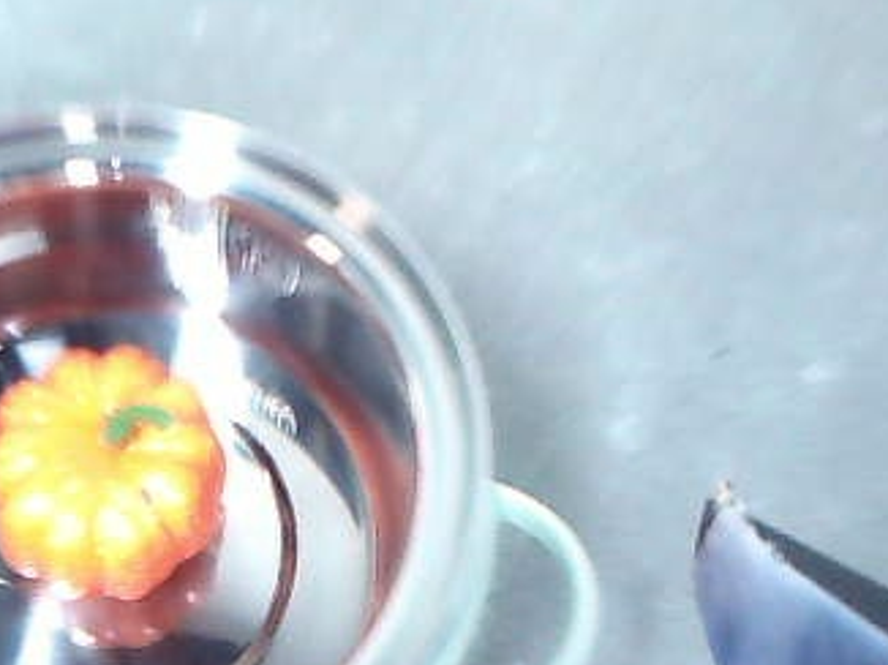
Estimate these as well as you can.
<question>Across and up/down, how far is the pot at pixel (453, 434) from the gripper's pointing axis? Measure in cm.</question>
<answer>Shift 5.3cm to the right and 9.4cm down.</answer>
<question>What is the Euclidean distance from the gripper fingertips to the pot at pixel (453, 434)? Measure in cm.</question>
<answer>22.7cm from the fingertips.</answer>
